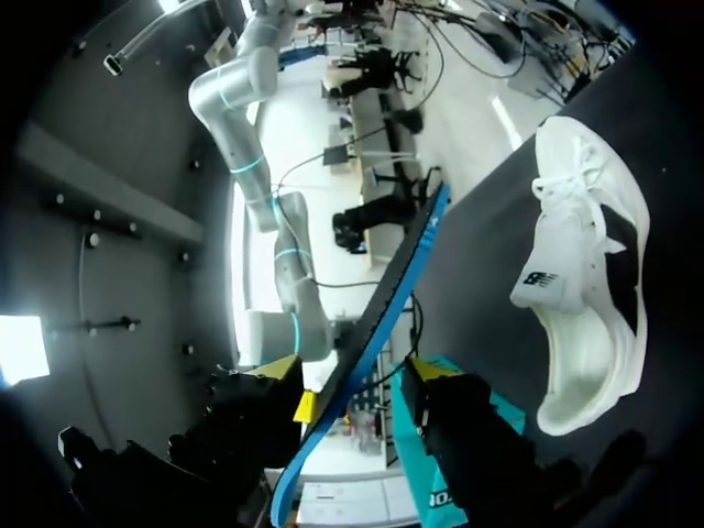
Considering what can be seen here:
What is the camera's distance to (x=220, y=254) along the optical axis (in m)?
3.09

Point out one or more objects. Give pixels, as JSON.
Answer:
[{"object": "shoe", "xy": [582, 287]}, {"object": "insole", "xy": [385, 296]}]

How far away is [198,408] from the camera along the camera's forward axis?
7.491ft

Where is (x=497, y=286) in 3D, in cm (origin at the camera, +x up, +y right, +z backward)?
(-2.9, 25.3, -35.0)

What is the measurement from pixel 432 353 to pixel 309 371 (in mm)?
2663

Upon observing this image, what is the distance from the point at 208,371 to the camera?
2.71 meters

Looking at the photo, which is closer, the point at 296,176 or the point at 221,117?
the point at 221,117

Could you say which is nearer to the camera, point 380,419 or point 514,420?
point 514,420

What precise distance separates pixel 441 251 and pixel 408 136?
2.87 meters

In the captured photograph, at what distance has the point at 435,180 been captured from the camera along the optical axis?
7.320 ft

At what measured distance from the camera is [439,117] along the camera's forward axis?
1807mm

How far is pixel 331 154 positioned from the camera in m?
3.03

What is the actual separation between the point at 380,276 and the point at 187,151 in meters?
3.54

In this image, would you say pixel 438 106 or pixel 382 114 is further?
pixel 382 114

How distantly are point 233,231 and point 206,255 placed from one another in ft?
2.26

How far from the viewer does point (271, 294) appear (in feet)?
10.54

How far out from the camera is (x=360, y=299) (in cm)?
316.4

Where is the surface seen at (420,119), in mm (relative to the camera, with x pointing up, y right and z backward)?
(1768, 796, -2231)
